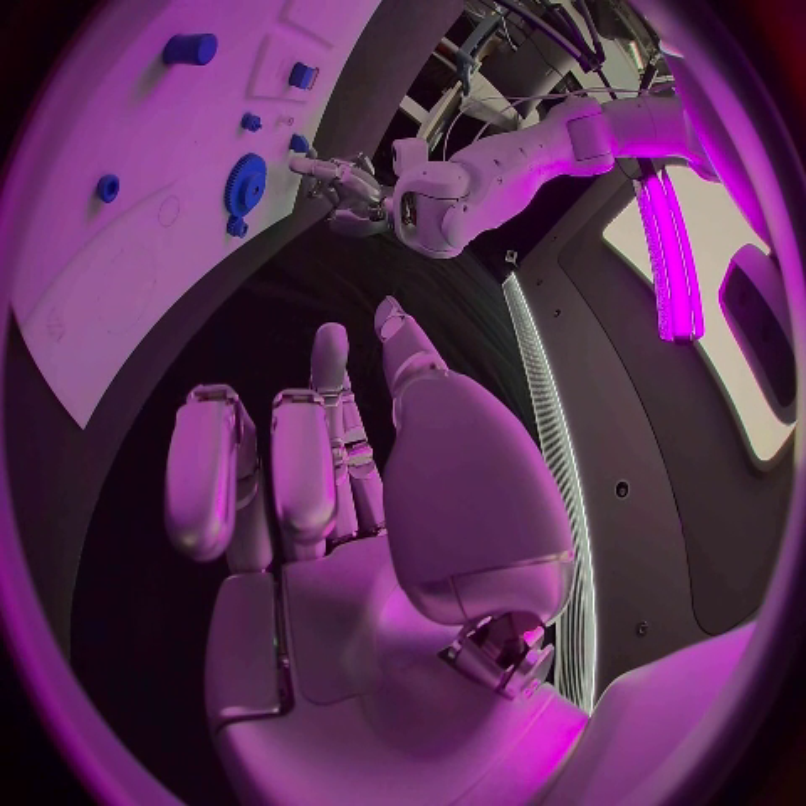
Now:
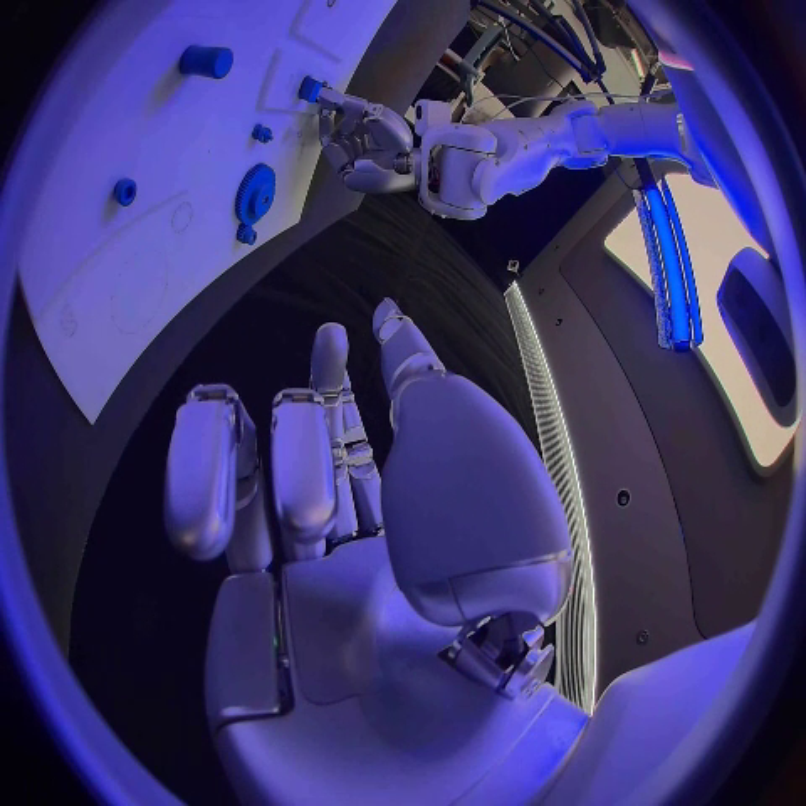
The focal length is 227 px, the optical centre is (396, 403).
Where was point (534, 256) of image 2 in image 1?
[532, 246]
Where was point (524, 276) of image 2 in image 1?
[522, 267]
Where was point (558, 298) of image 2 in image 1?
[556, 289]
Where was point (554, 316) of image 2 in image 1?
[553, 307]
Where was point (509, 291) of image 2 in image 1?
[507, 282]
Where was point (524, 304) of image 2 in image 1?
[522, 296]
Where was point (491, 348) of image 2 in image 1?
[489, 340]
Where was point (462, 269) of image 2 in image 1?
[460, 261]
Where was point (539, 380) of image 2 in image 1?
[538, 371]
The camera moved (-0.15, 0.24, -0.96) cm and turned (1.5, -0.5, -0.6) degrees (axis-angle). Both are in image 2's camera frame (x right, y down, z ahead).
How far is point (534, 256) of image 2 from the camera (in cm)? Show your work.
Match in image 1: (532, 246)
Lens distortion: too large to triangulate
Depth ≈ 242.0 cm
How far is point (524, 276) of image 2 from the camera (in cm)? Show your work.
Match in image 1: (522, 267)
Lens distortion: too large to triangulate
Depth ≈ 251.7 cm
